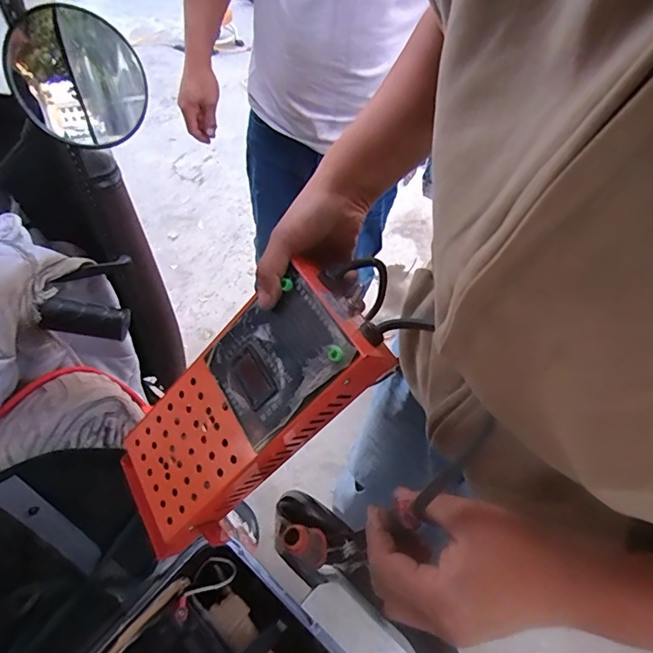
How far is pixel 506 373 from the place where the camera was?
20.2 cm

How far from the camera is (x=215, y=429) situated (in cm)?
36.8

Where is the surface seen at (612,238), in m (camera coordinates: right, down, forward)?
(0.095, -0.029, 0.149)

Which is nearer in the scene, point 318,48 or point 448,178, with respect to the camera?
point 448,178

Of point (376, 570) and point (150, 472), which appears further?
point (150, 472)

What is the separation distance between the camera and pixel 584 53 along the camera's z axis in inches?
6.22

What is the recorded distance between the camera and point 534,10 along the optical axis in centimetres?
18.1

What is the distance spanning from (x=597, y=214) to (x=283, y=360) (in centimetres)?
23.8

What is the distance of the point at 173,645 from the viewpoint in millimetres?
634

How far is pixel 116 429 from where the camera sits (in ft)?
1.69

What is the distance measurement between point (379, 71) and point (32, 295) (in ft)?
1.99

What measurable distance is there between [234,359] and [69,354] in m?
0.27

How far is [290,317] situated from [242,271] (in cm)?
152.4

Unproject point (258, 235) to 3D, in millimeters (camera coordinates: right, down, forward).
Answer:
(-165, -223, 1090)

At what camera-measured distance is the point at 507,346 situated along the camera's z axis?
0.19 metres

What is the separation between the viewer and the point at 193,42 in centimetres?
79.6

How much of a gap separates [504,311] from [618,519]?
0.22 m

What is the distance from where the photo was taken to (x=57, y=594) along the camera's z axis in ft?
1.69

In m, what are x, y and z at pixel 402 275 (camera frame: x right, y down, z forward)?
(0.320, -0.215, 1.873)

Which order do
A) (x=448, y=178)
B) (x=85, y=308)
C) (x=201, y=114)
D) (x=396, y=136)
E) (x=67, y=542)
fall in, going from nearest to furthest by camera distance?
(x=448, y=178)
(x=396, y=136)
(x=85, y=308)
(x=67, y=542)
(x=201, y=114)

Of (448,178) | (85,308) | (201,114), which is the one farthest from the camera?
(201,114)

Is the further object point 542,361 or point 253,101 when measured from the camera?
point 253,101
